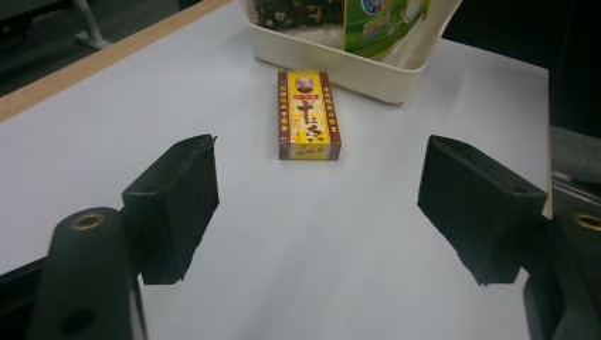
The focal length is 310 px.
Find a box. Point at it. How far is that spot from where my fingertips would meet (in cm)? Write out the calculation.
Where the fingertips would meet: at (314, 156), depth ≈ 10.8 cm
Box: at (308, 122), depth ≈ 30.3 cm
Forward = object depth - fingertip depth = 30.3 - 10.8 = 19.5 cm
Right of the fingertips ≈ 0.3 cm
Down from the fingertips ≈ -4.2 cm
Distance = sqrt(forward^2 + right^2 + down^2) = sqrt(19.5^2 + 0.3^2 + (-4.2)^2) = 19.9 cm
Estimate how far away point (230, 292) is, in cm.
21.5
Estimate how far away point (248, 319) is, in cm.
20.4
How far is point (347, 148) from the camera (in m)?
0.32
